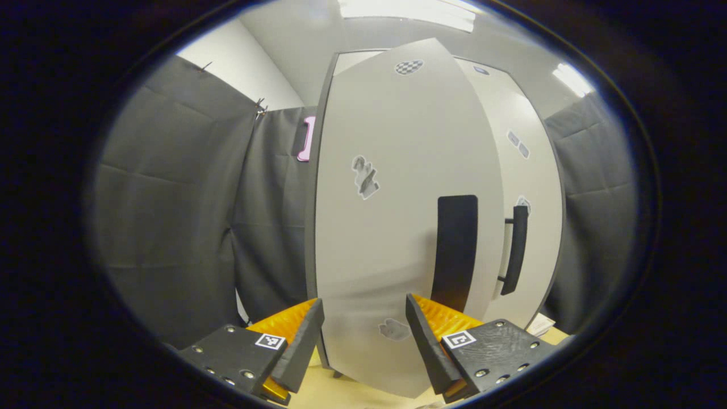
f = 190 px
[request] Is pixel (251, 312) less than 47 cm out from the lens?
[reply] no
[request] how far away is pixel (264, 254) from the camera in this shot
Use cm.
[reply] 76.7
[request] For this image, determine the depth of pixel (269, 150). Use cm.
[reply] 89.3
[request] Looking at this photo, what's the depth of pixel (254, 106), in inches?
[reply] 35.6
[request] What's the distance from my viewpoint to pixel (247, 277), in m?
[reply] 0.733
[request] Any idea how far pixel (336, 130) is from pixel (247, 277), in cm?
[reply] 90.2
